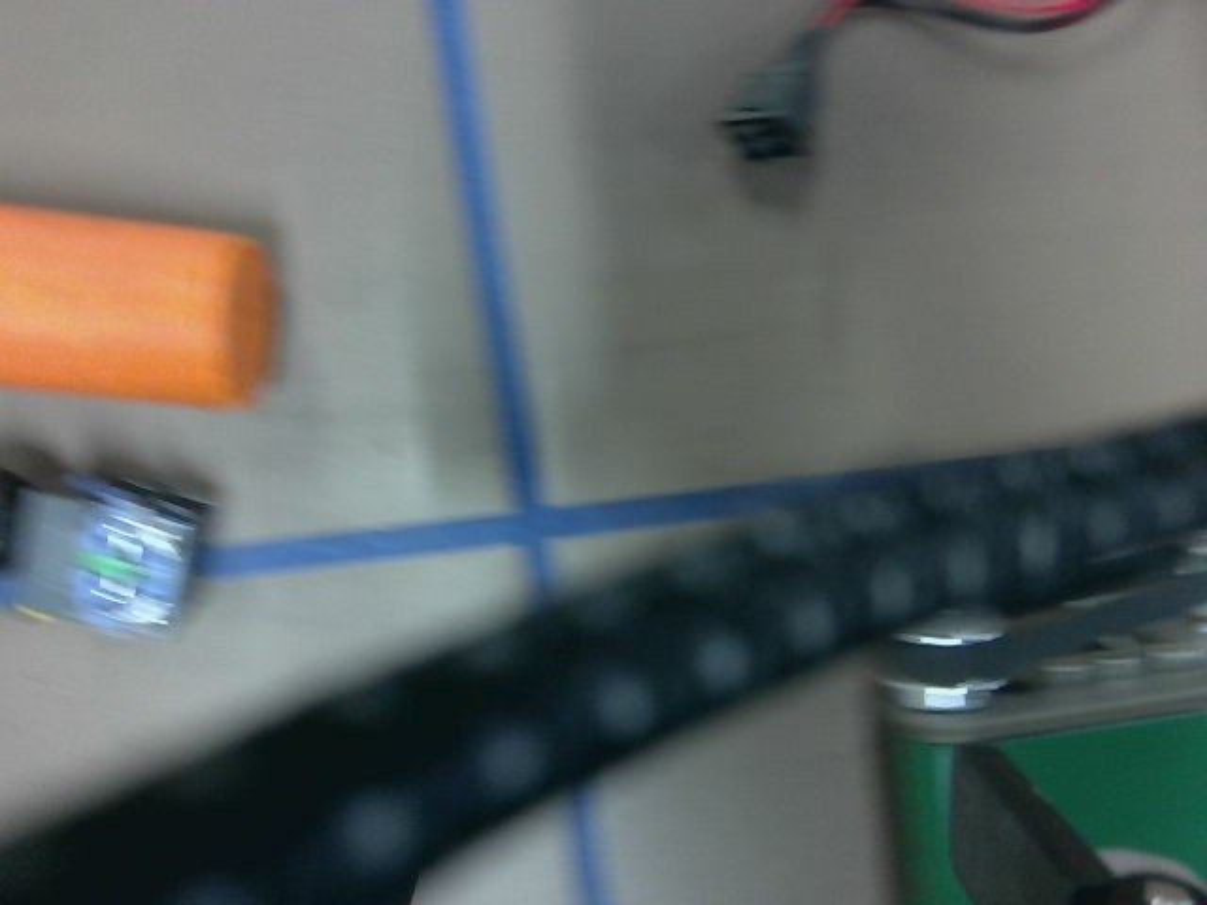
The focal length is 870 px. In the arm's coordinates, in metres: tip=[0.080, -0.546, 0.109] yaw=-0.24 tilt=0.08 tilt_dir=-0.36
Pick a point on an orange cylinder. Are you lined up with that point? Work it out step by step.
Orange cylinder: pixel (123, 310)
Going straight down, the gripper lands at: (620, 595)
Offset right in the image: about -0.121 m
Offset up in the image: about 0.089 m
Image right, in the arm's axes = (cos(yaw), sin(yaw)) = (cos(-0.24), sin(-0.24)) = (0.971, -0.238)
Image up, in the arm's axes = (-sin(yaw), cos(yaw)) = (0.238, 0.971)
Move = offset right * image right + offset up * image up = -0.121 * (0.971, -0.238) + 0.089 * (0.238, 0.971) = (-0.096, 0.115) m
Target = tip + move = (0.080, -0.546) + (-0.096, 0.115) = (-0.016, -0.431) m
Distance to move = sqrt((-0.096)^2 + 0.115^2) = 0.150 m
Lined up (within 0.02 m)? 0.150 >= 0.02, so no
